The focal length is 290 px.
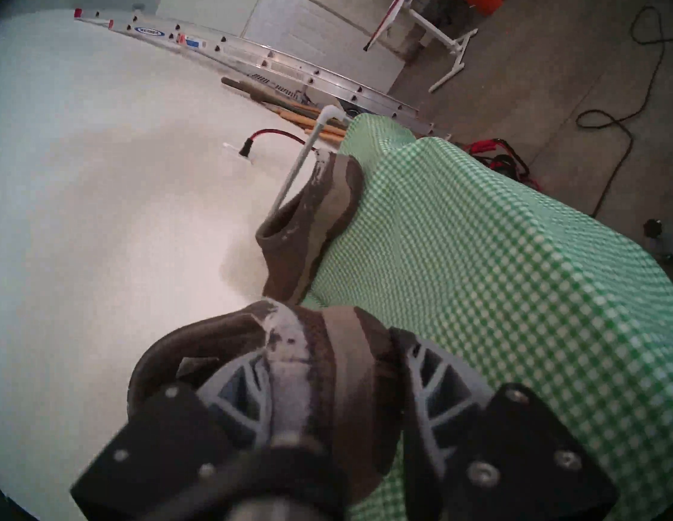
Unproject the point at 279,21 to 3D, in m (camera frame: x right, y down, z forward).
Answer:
(-0.695, -2.876, 3.151)

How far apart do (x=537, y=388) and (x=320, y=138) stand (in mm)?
1685

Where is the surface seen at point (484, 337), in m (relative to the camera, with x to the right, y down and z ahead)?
(0.074, 0.038, 0.139)

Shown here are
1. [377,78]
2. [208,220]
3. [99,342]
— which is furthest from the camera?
[377,78]

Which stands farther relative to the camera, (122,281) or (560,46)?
(560,46)

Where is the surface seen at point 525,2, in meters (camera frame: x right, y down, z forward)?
(1.440, -1.996, 1.724)

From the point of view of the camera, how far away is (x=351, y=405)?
0.092 metres

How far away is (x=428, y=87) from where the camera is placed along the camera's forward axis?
275.3 centimetres

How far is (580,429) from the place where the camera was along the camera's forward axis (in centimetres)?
8.3

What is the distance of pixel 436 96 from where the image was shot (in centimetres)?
254.2

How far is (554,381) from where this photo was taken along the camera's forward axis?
10.0 centimetres

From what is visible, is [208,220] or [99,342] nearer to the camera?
[99,342]

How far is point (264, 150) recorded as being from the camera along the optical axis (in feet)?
3.468

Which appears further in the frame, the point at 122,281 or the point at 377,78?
the point at 377,78

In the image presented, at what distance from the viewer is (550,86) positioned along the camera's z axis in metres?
1.341

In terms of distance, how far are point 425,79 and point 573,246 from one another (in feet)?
11.358

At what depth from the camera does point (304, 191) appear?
331 millimetres

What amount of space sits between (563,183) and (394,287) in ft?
4.379

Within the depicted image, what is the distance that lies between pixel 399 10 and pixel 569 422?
284.8 centimetres

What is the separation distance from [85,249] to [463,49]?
3065 mm

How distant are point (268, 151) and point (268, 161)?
91 mm

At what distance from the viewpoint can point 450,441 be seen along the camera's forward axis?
7.1 cm

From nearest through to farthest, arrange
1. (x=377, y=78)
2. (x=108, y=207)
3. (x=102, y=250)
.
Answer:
(x=102, y=250), (x=108, y=207), (x=377, y=78)
